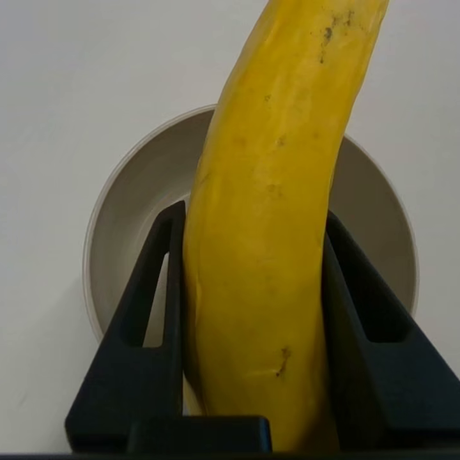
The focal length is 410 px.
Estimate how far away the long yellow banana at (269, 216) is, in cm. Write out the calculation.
Actual span ≈ 2.9 cm
Endpoints: (189, 206), (324, 224)
Span in the image = √((324 − 189)² + (224 − 206)²) = 136 px
Distance from the camera = focal length × actual span ÷ span in the image = 410 × 2.9 ÷ 136 = 8.7 cm
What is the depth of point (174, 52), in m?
0.210
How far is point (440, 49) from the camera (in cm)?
23.2
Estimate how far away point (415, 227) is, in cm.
21.9
